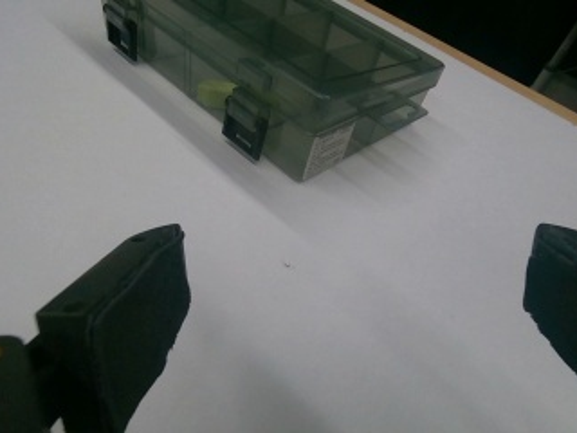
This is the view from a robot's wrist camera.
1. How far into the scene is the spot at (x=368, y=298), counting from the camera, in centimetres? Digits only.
16.8
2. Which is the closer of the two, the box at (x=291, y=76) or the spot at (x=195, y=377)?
spot at (x=195, y=377)
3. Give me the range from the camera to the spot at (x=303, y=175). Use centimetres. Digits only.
20.7
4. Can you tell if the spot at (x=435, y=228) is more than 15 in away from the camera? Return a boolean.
False
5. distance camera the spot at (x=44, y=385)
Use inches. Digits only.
2.3
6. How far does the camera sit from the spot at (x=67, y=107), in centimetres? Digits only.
21.8
